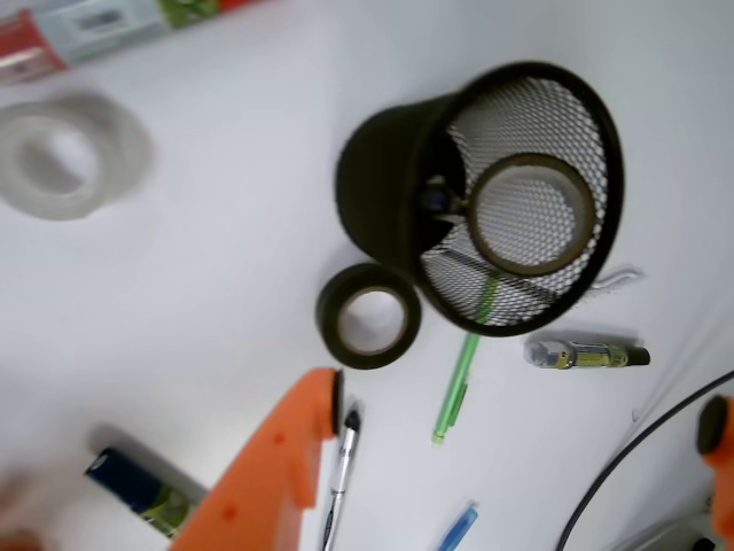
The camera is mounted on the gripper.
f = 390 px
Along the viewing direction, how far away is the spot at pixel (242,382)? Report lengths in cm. Approx. 22.6 cm
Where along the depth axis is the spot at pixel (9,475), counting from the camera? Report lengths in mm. Approx. 195 mm
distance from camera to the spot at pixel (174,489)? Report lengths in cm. Approx. 22.6 cm
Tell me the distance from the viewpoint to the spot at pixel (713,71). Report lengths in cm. Approx. 28.4 cm
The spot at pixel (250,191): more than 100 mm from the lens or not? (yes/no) Yes
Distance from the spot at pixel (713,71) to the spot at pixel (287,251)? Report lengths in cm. Approx. 33.6 cm
